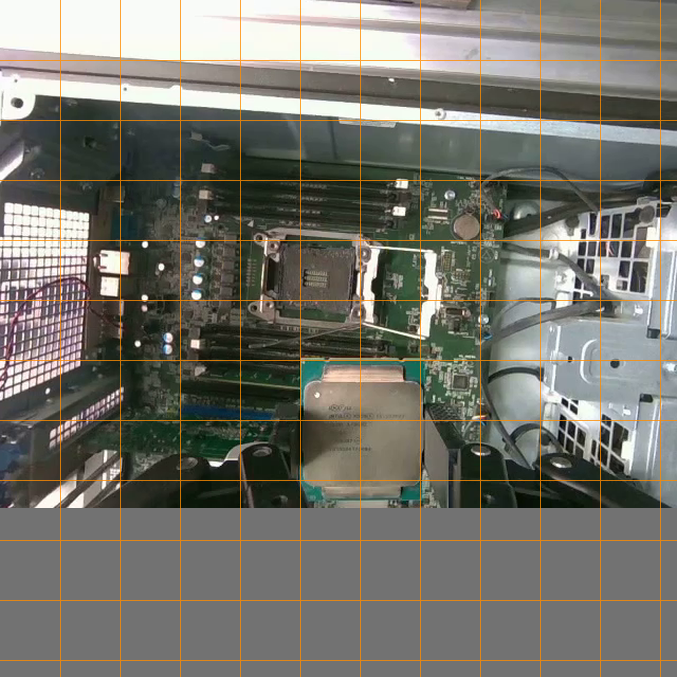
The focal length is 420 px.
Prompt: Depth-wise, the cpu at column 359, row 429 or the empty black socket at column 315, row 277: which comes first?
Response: The cpu.

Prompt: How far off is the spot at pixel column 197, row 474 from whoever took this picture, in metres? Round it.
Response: 0.10 m.

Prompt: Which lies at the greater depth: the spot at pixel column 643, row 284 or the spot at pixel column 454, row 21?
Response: The spot at pixel column 454, row 21.

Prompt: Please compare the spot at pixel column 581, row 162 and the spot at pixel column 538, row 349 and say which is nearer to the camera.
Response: The spot at pixel column 581, row 162.

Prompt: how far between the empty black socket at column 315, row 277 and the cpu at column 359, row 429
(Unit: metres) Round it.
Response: 0.20 m.

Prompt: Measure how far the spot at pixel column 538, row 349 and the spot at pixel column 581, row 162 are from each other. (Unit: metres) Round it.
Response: 0.16 m.

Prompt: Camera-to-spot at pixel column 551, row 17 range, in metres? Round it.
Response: 0.34 m.

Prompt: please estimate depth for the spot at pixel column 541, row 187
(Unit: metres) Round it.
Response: 0.34 m.

